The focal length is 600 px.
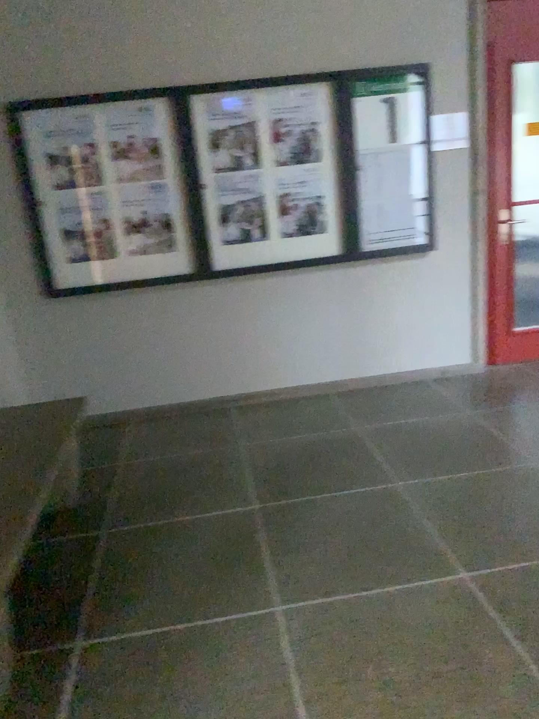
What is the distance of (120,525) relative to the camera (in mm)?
2672

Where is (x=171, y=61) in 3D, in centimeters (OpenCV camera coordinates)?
(-56, -168, 347)

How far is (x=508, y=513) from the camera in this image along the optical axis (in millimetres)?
2465

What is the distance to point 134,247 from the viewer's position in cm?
369

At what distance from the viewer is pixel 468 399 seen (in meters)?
3.68

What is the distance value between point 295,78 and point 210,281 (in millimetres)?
1324

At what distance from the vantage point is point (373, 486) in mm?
2793

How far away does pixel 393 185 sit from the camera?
3.85 m

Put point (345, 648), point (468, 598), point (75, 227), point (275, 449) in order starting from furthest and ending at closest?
point (75, 227)
point (275, 449)
point (468, 598)
point (345, 648)

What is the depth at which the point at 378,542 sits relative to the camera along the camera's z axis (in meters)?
2.37

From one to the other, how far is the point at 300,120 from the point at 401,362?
5.69 ft

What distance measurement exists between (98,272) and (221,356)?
950 millimetres

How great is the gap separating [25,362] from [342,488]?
7.18 ft

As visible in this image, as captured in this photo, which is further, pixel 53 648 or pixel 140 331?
pixel 140 331

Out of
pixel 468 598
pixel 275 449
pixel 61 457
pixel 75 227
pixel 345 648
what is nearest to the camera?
pixel 345 648

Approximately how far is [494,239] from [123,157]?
2.50 metres

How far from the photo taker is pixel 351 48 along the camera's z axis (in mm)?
3594

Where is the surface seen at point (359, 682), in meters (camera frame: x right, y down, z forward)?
(0.26, 0.96, 1.73)

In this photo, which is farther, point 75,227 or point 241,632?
point 75,227

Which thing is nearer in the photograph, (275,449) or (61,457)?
(61,457)

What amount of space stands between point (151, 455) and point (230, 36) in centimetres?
246

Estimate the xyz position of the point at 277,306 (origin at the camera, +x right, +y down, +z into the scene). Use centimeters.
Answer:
(6, -30, 395)

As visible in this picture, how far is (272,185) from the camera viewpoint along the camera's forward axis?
3736 millimetres
